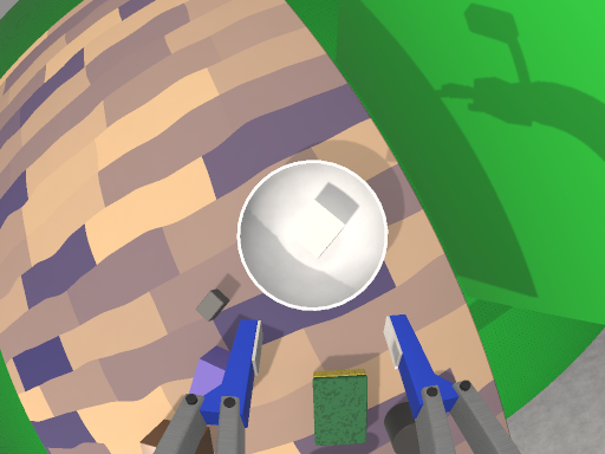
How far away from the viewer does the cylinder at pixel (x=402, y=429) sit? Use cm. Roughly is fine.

I'd estimate 23 cm.

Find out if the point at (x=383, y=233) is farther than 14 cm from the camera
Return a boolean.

True

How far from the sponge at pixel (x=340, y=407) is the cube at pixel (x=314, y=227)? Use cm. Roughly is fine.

approx 19 cm

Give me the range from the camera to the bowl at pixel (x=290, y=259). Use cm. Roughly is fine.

Looks like 30 cm.

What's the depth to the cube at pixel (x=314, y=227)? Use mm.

Around 267 mm.

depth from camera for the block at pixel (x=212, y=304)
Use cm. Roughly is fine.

It's about 28 cm away.

